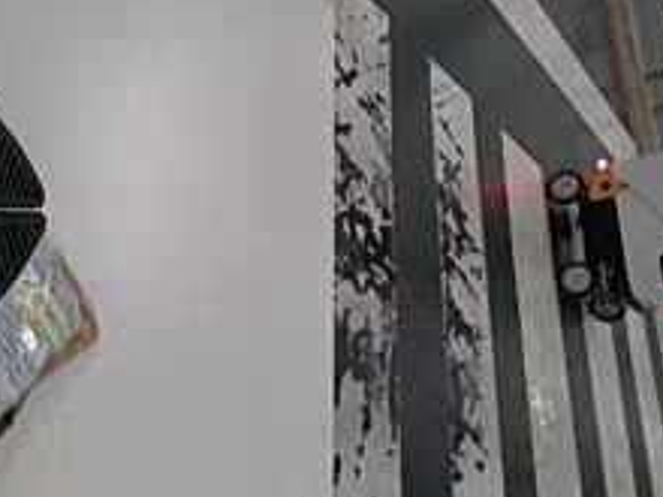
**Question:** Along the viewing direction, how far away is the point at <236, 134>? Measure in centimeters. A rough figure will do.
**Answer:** 45 cm

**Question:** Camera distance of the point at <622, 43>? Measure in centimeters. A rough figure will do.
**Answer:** 648 cm

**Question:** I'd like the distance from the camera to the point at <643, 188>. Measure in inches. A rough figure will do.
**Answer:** 136 in

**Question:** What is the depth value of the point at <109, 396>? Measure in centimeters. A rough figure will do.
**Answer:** 33 cm

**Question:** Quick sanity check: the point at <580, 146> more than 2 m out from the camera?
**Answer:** Yes

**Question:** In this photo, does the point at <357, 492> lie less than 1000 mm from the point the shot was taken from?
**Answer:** No

